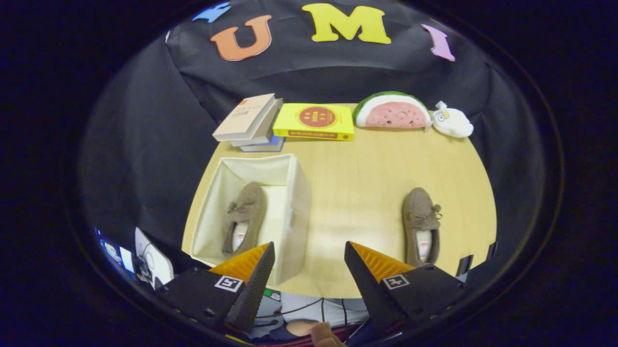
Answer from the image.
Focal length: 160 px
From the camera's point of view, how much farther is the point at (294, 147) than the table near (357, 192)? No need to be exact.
12 cm
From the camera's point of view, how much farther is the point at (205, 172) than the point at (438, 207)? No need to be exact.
28 cm
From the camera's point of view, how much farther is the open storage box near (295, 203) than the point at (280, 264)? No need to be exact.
8 cm
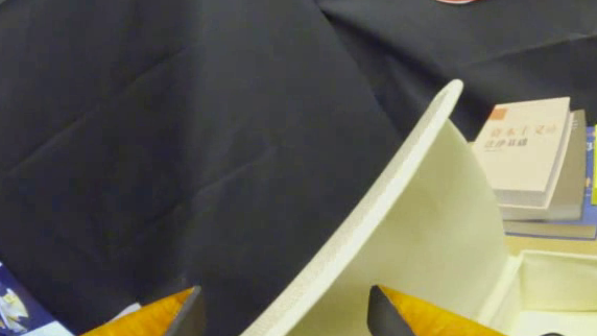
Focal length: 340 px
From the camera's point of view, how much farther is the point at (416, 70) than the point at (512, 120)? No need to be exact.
31 cm
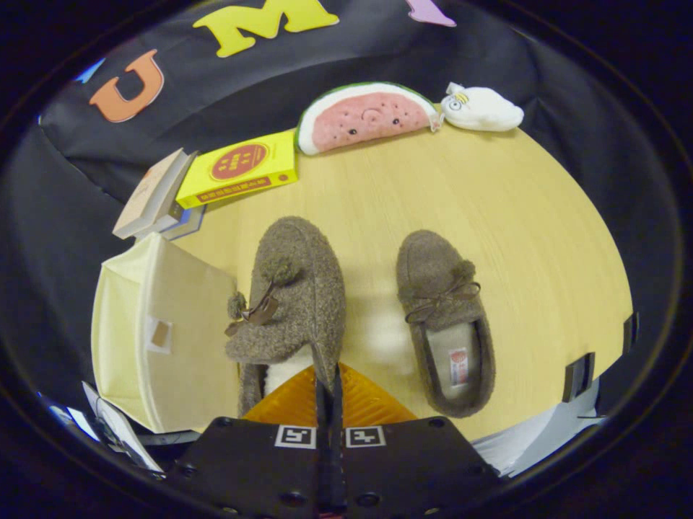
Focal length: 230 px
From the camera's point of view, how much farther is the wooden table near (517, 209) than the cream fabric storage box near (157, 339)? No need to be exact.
14 cm
